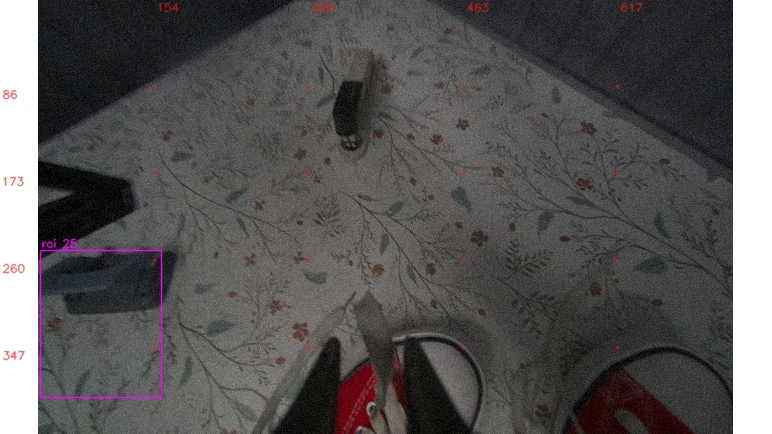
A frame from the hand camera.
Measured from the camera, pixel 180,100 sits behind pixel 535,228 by 12cm.
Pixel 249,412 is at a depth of 21cm.
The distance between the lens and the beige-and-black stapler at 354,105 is 26cm.
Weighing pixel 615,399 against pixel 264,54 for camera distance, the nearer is pixel 615,399.
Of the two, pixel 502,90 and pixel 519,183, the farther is pixel 502,90.
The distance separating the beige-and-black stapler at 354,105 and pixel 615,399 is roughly 31cm.
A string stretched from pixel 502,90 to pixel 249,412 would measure 44cm.
